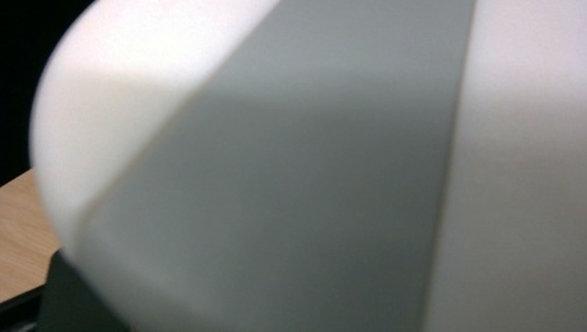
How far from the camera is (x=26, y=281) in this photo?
0.275 meters

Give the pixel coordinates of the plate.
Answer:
(346, 165)

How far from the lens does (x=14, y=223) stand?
1.106ft

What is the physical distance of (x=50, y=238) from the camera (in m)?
0.316

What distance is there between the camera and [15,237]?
0.320m

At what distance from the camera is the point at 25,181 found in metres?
0.399

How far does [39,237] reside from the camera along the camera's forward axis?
1.042 ft

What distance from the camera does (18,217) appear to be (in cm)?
34.5

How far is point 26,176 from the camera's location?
408 mm
